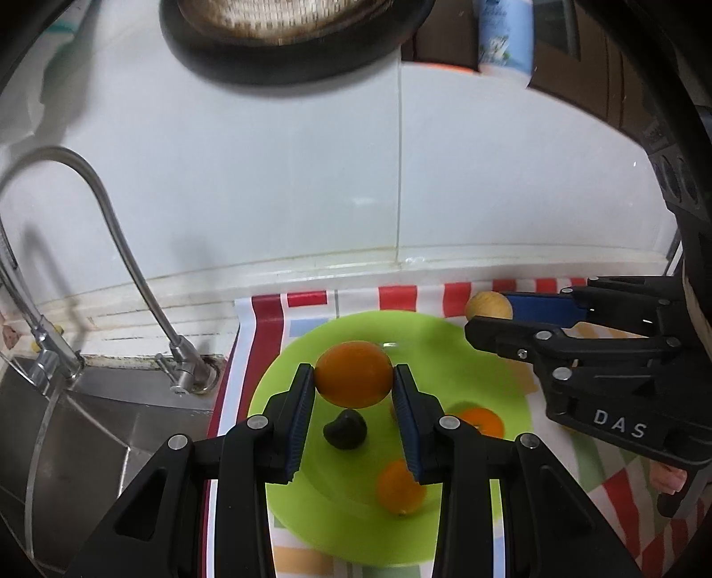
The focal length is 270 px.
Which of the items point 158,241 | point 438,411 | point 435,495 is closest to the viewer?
point 438,411

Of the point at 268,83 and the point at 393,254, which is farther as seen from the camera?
the point at 393,254

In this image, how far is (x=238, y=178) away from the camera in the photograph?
210mm

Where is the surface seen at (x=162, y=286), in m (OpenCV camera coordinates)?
(-0.227, -0.019, 0.269)

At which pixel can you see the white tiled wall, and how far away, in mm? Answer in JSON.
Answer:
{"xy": [311, 177], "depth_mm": 219}

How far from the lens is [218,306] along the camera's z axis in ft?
0.92

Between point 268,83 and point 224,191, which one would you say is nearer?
point 268,83

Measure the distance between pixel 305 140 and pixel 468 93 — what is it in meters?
0.15

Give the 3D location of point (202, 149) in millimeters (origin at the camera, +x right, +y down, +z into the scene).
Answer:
(-132, -134, 186)

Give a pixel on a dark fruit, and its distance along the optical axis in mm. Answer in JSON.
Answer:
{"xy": [345, 429], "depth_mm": 168}

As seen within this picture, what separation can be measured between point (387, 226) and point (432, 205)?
4.9 cm

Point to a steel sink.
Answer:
(66, 427)

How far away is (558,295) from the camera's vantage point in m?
0.12

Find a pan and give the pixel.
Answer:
(289, 40)

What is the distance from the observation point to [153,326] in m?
0.28

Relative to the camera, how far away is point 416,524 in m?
0.13

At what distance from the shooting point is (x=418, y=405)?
85 mm

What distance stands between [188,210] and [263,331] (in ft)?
0.49

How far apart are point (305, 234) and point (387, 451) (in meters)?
0.20

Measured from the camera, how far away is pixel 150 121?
15.4 centimetres

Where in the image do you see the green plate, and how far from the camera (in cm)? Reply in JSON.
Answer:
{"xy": [484, 364], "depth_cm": 21.2}

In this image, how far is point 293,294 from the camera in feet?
0.91

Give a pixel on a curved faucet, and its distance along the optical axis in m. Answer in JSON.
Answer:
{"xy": [133, 276], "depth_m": 0.154}
